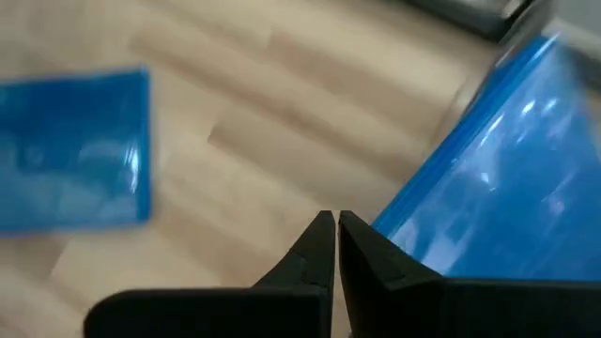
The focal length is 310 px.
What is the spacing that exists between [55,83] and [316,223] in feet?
1.016

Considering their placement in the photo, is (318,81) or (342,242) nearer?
(342,242)

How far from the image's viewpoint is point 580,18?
0.235 m

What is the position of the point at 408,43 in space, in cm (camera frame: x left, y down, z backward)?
(-8.8, -10.8, -25.9)

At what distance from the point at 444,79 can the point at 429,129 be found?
45mm

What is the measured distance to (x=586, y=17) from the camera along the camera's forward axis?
0.236 meters

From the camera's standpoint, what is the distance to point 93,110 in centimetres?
26.6

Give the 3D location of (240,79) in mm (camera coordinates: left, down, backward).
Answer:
(57, -79, -266)

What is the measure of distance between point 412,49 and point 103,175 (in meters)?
0.286

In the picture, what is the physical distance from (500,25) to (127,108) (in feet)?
1.057

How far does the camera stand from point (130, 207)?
25.4cm

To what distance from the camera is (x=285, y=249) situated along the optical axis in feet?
0.807

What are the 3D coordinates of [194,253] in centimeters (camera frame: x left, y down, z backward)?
(9.2, 6.9, -25.0)

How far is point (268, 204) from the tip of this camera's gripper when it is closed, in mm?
149

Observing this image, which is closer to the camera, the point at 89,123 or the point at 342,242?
the point at 342,242

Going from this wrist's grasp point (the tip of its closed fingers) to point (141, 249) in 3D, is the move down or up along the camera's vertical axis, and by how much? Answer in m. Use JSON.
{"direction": "down", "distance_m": 0.049}

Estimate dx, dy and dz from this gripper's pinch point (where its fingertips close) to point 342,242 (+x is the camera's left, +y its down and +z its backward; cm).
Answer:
(0.0, 0.3, 2.2)

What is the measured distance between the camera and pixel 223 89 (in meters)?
0.266

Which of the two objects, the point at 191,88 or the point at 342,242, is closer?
the point at 342,242

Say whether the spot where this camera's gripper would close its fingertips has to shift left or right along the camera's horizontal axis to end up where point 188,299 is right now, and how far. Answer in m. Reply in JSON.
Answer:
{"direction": "left", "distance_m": 0.024}

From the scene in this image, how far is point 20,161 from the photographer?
261 millimetres

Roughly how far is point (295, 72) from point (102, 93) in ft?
0.569

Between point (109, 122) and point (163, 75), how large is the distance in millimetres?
62

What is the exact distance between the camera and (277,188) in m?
0.252

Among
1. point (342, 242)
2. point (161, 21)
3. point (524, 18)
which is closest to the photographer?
point (342, 242)

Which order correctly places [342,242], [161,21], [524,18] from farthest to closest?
[161,21], [524,18], [342,242]

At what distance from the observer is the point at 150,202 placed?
25.8cm
